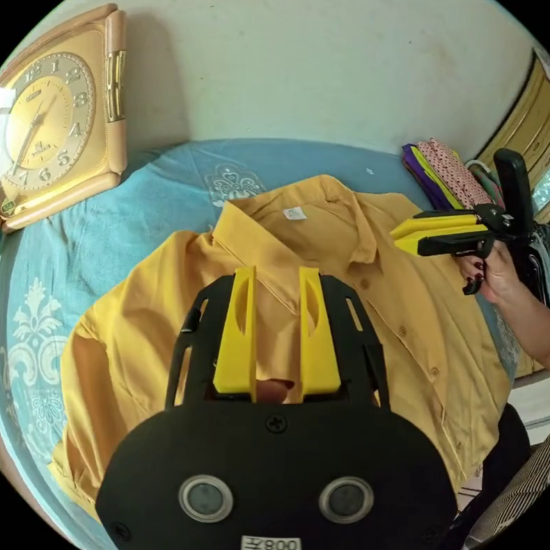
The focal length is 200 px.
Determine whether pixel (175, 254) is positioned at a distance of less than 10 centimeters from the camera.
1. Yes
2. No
2. No
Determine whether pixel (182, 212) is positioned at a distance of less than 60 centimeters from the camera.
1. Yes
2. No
1. Yes
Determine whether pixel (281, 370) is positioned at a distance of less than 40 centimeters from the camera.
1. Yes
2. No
1. Yes
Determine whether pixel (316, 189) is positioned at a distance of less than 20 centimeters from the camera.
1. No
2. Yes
1. No
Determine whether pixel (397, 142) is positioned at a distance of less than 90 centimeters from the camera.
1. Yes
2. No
1. Yes
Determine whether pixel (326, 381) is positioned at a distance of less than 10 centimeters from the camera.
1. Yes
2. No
1. Yes
